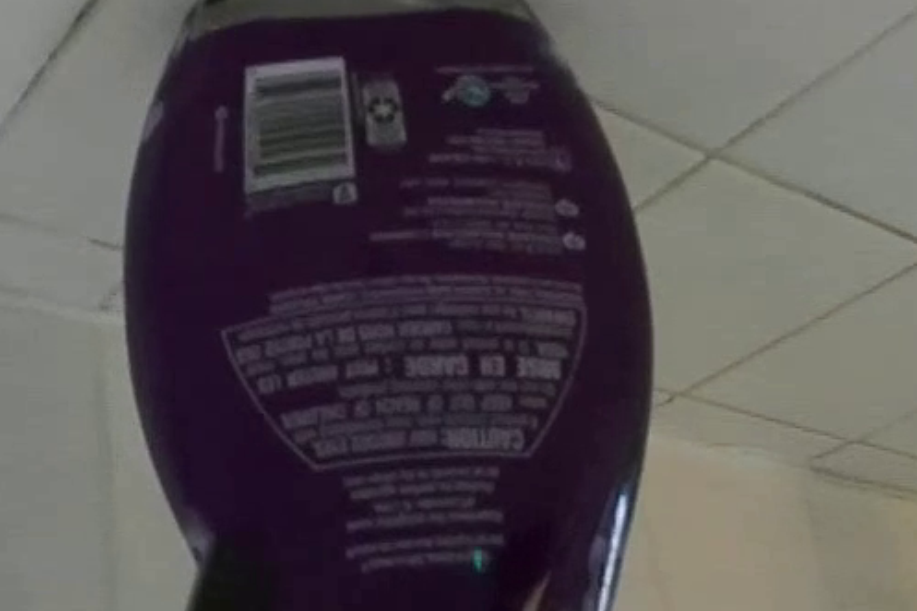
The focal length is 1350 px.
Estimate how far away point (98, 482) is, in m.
0.374
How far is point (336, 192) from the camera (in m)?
0.254
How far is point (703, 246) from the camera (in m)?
0.413
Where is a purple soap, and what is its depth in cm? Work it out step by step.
Position in the image: (386, 263)
Edge pixels: (144, 427), (645, 421)
Apparent size = sqrt((645 - 144)^2 + (427 - 421)^2) = 501 px
Actual size ≈ 9.3 cm
Depth = focal length * actual size / apparent size = 1350 * 9.3 / 501 = 25.1 cm
